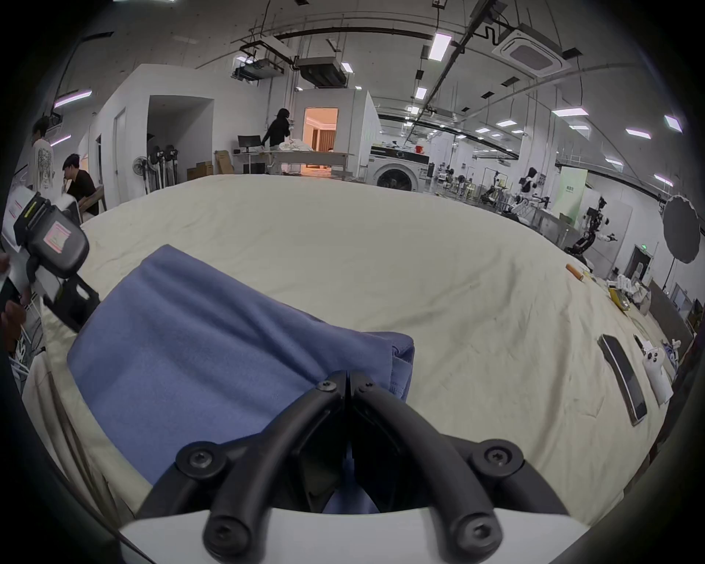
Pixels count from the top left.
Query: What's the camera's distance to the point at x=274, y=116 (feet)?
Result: 16.0 ft.
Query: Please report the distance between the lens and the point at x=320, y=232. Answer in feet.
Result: 1.1 ft.
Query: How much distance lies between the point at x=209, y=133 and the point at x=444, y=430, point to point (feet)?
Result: 20.8 ft.
